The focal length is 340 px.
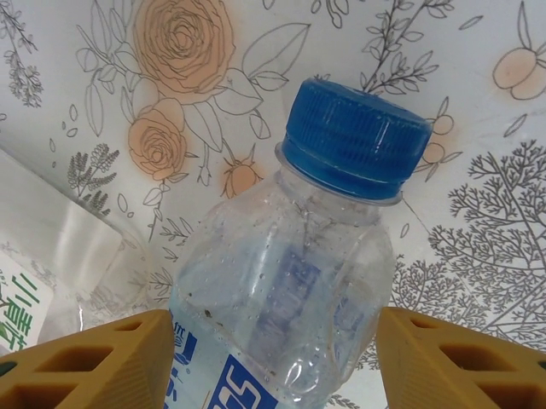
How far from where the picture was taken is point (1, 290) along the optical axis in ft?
0.66

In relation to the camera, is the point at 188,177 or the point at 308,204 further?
the point at 188,177

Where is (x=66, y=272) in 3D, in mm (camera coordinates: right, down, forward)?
(-111, 36, 177)

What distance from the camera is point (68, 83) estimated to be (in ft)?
0.44

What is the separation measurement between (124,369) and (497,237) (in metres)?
0.12

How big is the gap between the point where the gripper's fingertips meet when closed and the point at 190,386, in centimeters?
3.4

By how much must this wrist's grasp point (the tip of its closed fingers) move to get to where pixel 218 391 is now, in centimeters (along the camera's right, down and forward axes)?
(-1.6, 2.0, 0.2)

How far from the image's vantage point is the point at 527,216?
0.11 m

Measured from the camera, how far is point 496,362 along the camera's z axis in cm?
6.7

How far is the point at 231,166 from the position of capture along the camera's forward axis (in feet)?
0.42

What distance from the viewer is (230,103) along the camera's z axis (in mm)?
119

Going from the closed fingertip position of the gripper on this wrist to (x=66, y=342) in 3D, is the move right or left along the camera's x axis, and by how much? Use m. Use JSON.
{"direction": "left", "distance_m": 0.045}

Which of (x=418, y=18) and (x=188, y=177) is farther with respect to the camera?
(x=188, y=177)

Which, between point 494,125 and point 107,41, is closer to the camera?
point 494,125

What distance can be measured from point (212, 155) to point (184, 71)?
3.2cm

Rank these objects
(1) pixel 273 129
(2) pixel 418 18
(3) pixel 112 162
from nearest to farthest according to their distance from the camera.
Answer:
(2) pixel 418 18, (1) pixel 273 129, (3) pixel 112 162

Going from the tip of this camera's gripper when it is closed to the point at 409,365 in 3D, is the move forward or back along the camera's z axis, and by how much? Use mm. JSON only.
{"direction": "back", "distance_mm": 20}

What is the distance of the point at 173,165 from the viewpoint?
135 mm

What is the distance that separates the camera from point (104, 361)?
0.07 metres

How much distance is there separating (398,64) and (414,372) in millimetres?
84

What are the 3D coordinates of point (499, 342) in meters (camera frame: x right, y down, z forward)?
(0.048, 0.030, 0.071)

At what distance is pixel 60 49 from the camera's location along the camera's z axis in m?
0.13

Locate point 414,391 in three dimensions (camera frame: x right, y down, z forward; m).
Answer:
(0.030, 0.040, 0.072)

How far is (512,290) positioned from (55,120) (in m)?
0.19

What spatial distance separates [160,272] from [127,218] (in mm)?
29

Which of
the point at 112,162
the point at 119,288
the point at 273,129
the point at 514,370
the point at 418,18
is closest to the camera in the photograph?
the point at 514,370

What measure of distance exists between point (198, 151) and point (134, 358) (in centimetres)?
8.0
